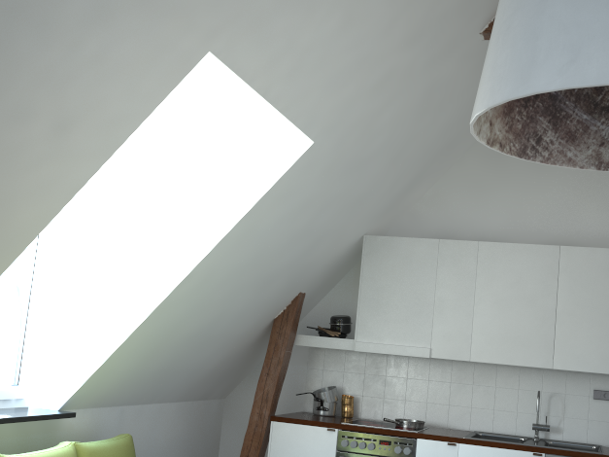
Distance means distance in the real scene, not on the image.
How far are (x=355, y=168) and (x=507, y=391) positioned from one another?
235cm

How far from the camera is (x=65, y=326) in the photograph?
16.8 ft

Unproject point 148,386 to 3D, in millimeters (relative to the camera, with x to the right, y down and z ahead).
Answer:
(-1050, 1063, 5827)

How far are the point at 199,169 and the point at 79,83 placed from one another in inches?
77.1

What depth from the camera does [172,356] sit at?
573 centimetres

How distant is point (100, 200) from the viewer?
17.0 ft

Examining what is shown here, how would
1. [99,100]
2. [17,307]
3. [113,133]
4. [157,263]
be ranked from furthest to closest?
[17,307]
[157,263]
[113,133]
[99,100]

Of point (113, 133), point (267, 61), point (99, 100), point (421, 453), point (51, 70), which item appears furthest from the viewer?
point (421, 453)

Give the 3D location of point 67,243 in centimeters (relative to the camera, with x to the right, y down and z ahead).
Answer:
(-142, 9, 522)

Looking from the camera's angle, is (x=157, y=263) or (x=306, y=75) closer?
(x=306, y=75)

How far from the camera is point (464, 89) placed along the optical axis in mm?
5954

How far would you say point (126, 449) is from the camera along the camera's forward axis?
16.9 ft

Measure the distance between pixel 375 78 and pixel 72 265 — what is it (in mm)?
2101

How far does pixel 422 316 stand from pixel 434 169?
1.19 metres

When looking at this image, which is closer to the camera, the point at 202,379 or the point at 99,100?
the point at 99,100

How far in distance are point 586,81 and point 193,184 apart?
12.1ft

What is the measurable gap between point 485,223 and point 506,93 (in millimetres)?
5389

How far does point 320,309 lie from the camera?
7248mm

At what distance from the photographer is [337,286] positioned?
7.23 metres

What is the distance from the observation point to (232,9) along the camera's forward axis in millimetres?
3397

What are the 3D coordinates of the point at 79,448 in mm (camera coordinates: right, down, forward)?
(-1226, 1199, 4730)

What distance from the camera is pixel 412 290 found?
656 centimetres

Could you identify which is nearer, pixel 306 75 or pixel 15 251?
pixel 15 251
